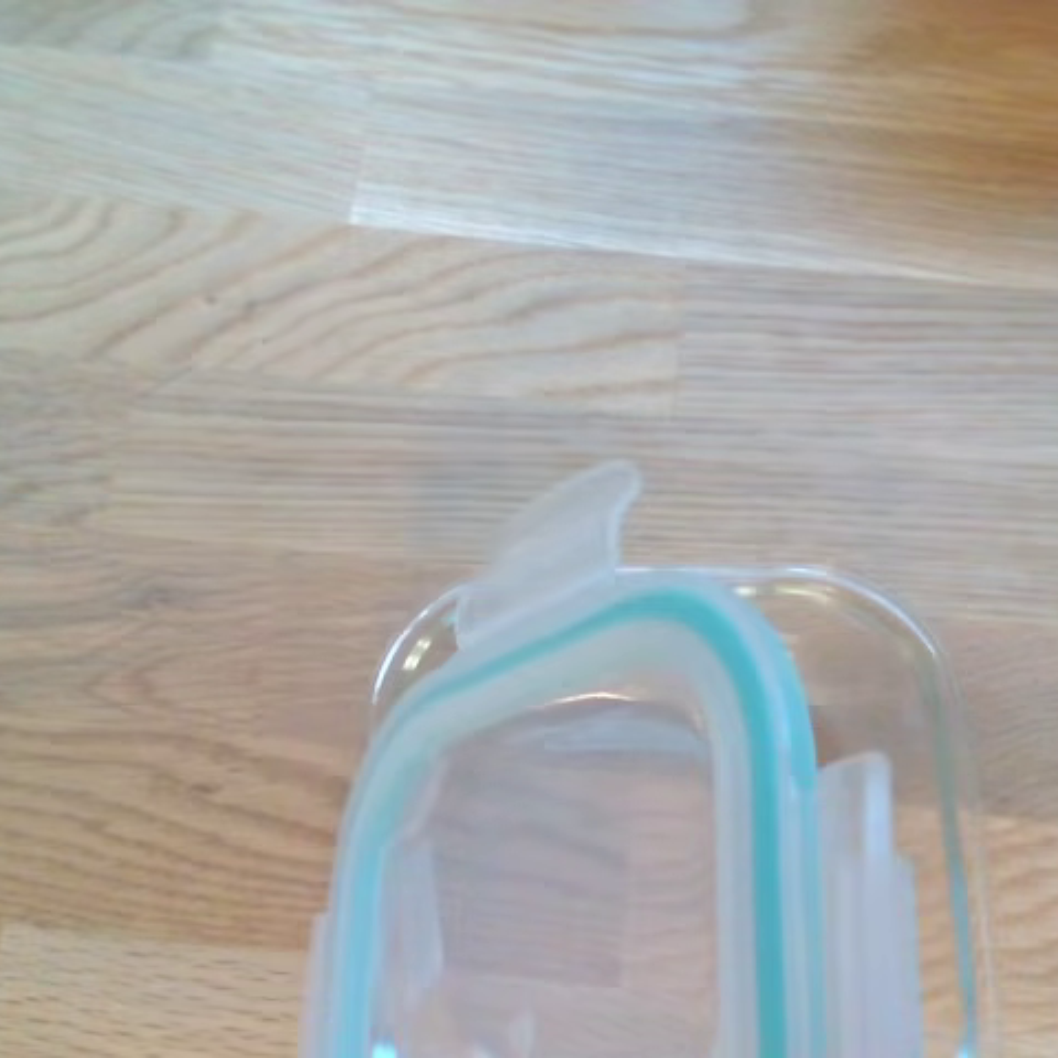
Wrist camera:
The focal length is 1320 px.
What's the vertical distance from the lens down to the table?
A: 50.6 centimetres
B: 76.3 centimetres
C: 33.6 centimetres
C
